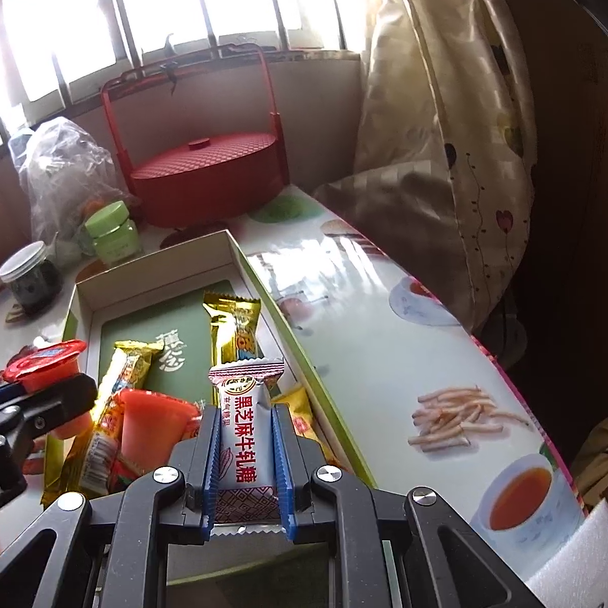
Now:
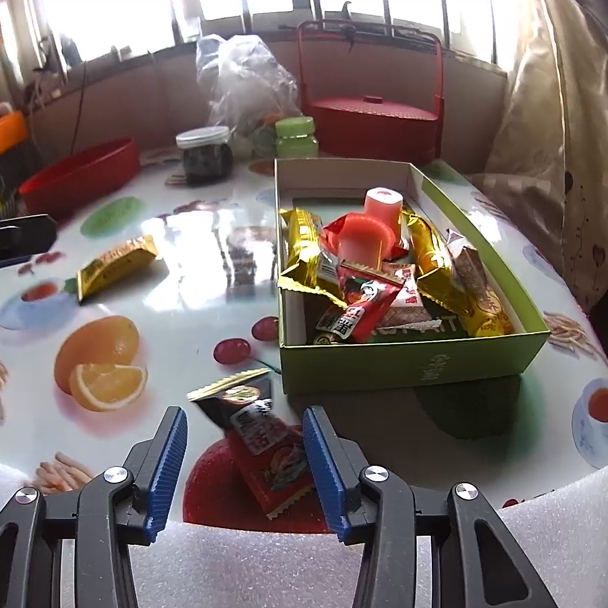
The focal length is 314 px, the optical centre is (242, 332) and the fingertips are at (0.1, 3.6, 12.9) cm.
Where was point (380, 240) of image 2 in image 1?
[162, 416]
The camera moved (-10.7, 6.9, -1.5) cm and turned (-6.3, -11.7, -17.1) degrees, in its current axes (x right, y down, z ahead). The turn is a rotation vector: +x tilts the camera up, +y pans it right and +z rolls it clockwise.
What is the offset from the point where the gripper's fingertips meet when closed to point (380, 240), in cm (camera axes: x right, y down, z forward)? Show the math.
Match in image 1: (162, 416)
Lens distortion: too large to triangulate
Estimated depth ≈ 17.3 cm
Right of the camera ≈ 8.4 cm
Down from the camera ≈ -5.6 cm
Offset = (right, down, depth) − fingertips = (8.4, -5.6, 17.3) − (0.1, 3.6, 12.9) = (8.3, -9.2, 4.4) cm
Between the fingers? no
